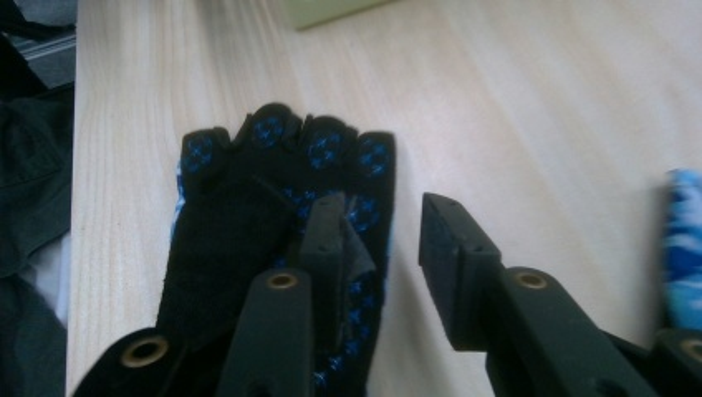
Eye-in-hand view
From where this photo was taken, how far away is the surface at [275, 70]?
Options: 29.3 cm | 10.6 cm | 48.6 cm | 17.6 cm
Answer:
17.6 cm
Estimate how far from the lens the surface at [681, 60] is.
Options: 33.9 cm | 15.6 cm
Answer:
15.6 cm
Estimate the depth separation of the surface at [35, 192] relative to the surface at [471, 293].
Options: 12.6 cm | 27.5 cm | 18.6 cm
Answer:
18.6 cm
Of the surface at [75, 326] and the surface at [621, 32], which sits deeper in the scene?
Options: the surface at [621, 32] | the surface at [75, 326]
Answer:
the surface at [621, 32]
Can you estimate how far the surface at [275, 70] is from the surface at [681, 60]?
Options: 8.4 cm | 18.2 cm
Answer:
18.2 cm
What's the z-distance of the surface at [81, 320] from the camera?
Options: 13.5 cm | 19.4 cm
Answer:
13.5 cm
